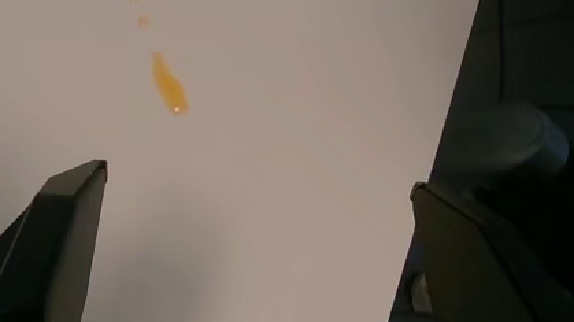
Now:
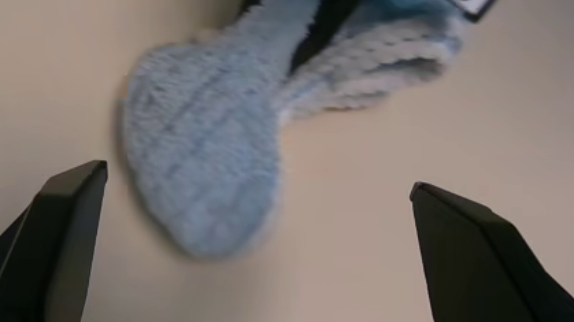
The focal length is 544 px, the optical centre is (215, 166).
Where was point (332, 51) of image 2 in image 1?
moved
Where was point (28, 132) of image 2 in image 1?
out of view
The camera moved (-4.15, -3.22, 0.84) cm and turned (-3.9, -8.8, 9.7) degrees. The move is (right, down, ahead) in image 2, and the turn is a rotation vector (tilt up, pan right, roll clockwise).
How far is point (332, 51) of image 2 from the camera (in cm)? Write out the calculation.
Match in image 1: it moved, so can't triangulate
Estimated depth ~ 24.5 cm
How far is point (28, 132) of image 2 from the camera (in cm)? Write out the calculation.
Match in image 1: out of view, so can't triangulate
Estimated depth ~ 25.4 cm
